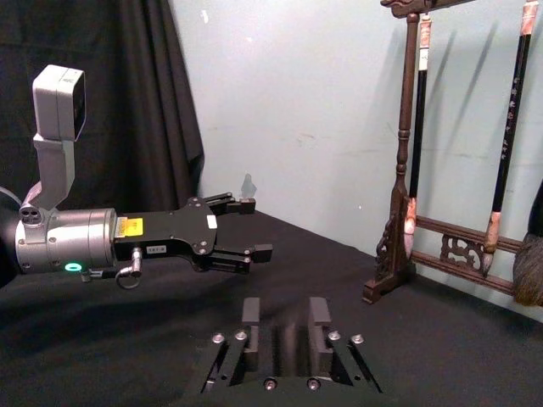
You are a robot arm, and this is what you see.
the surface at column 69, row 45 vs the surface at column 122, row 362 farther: The surface at column 69, row 45.
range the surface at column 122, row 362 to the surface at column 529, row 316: 44.2 centimeters.
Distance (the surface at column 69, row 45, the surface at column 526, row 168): 93.0 centimeters.
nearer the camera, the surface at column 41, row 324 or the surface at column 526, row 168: The surface at column 526, row 168.
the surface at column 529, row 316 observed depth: 37.0 centimeters.
